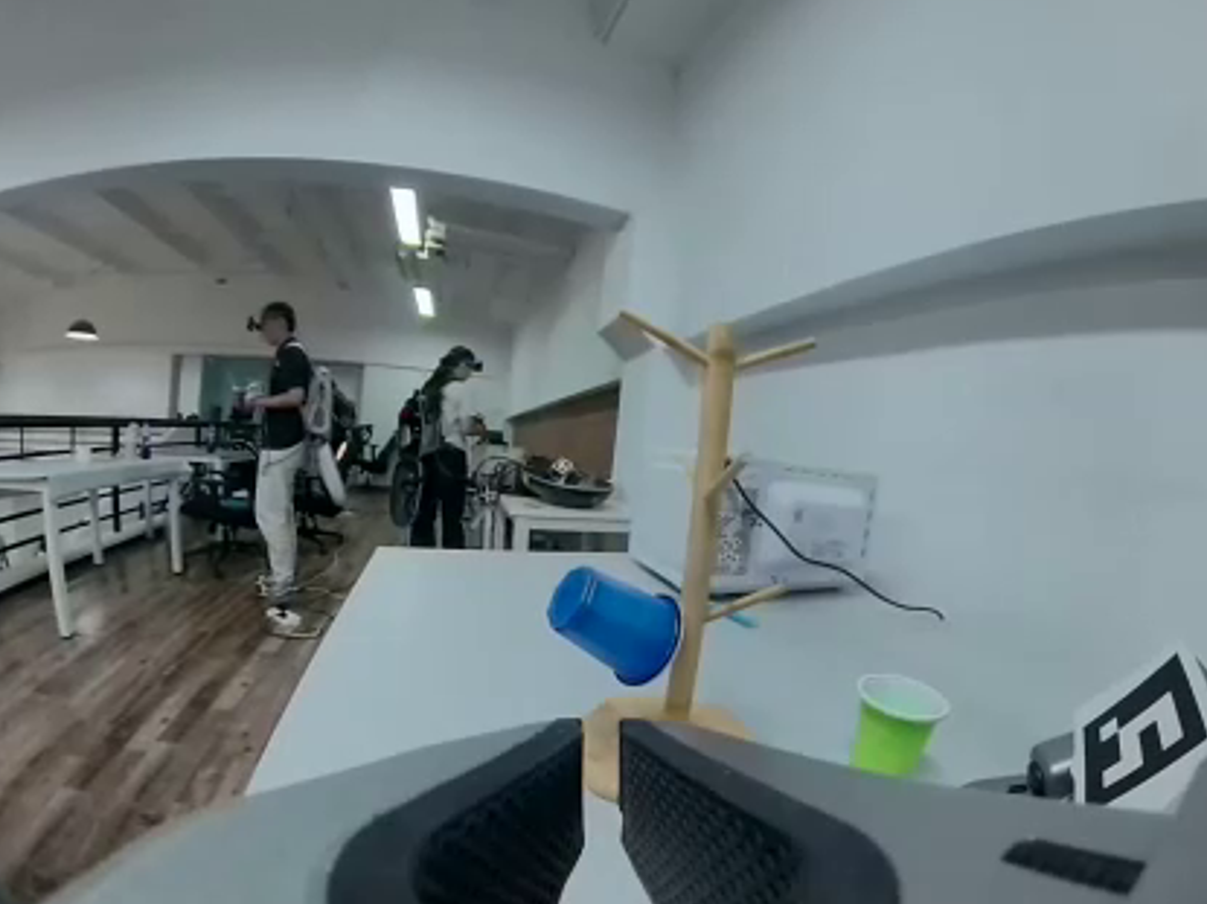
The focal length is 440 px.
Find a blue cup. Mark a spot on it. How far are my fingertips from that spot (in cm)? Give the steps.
Where the fingertips would meet: at (632, 706), depth ≈ 11.0 cm
Blue cup: at (626, 629), depth ≈ 28.0 cm
Ahead = object depth - fingertip depth = 28.0 - 11.0 = 17.0 cm
Right of the fingertips ≈ 0.8 cm
Down from the fingertips ≈ 2.8 cm
Total distance = √(ahead² + right² + down²) = √(17.0² + 0.8² + 2.8²) = 17.2 cm
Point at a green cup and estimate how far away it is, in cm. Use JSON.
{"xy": [900, 716], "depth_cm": 26.5}
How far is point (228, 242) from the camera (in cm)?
361.5
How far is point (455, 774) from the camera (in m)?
0.08
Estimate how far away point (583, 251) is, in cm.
353.8
